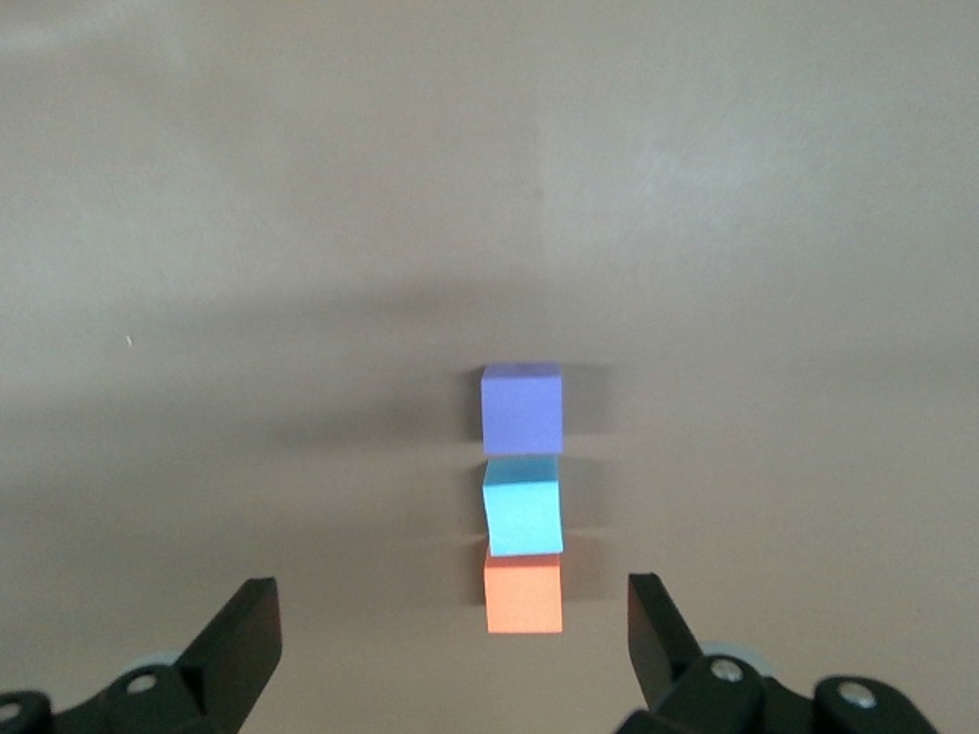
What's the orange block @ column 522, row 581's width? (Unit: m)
My estimate is 0.061 meters.
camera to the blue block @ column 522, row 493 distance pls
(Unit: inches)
Roughly 18.4 inches.
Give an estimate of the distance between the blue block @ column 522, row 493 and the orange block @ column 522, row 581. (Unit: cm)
Roughly 7.6 centimeters in a straight line.
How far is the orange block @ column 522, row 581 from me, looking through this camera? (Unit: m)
0.478 meters or so.
